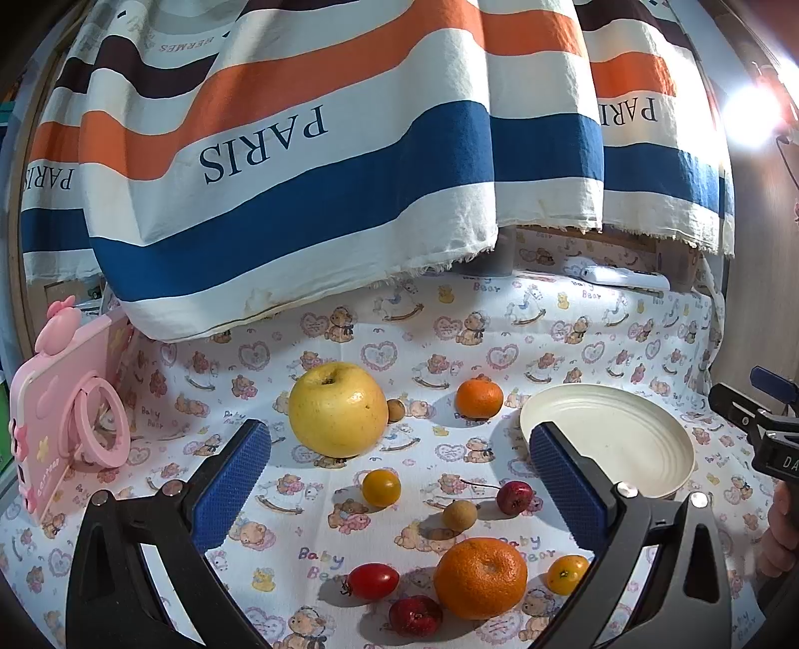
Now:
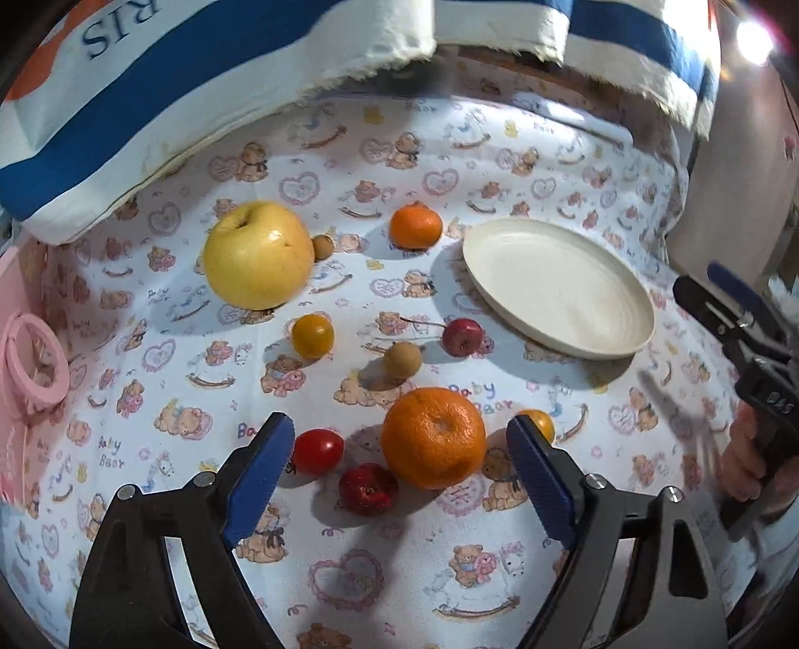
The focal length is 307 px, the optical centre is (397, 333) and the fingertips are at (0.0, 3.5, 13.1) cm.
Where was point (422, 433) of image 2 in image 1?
[472, 571]
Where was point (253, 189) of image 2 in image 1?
[339, 349]
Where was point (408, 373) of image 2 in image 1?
[463, 527]
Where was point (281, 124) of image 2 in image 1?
[368, 295]
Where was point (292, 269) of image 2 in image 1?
[369, 429]
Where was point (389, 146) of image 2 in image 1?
[459, 323]
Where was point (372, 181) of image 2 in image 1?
[443, 355]
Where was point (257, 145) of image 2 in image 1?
[346, 310]
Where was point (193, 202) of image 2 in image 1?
[282, 347]
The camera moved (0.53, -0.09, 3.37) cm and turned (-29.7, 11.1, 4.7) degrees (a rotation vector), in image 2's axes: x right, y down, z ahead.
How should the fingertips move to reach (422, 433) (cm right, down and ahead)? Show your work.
In image 1: (472, 571)
Lens distortion: too large to triangulate
Depth: about 12.4 cm
Right of the camera: about 1.0 cm
Down from the camera: about 4.2 cm
From the fingertips = (right, down, depth) - fingertips = (1.0, 4.2, 12.4) - (0.0, 3.5, 13.1) = (1.0, 0.7, -0.7) cm
Between the fingers? yes
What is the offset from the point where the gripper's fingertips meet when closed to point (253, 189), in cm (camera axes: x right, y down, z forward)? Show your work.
In image 1: (339, 349)
Lens distortion: too large to triangulate
Depth: about 22.4 cm
Right of the camera: about -12.5 cm
Down from the camera: about -12.5 cm
From the fingertips = (right, down, depth) - fingertips = (-12.5, -12.5, 22.4) - (0.0, 3.5, 13.1) = (-12.5, -16.0, 9.3) cm
Between the fingers? no
